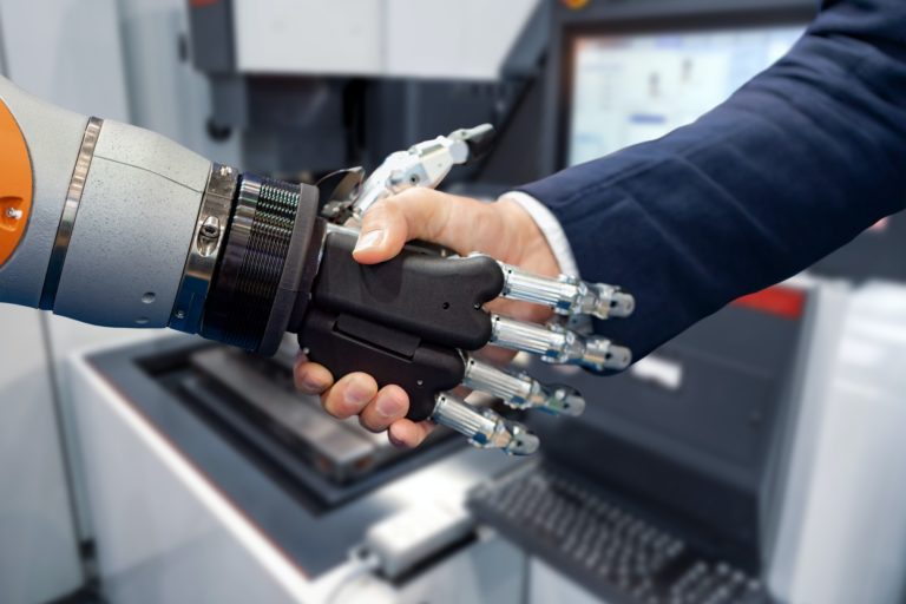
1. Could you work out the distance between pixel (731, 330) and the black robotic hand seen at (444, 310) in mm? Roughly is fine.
About 352 millimeters.
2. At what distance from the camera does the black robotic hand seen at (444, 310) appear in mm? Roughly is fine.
About 440 millimeters.
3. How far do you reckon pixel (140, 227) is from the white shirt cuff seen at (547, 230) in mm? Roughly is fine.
About 236 millimeters.
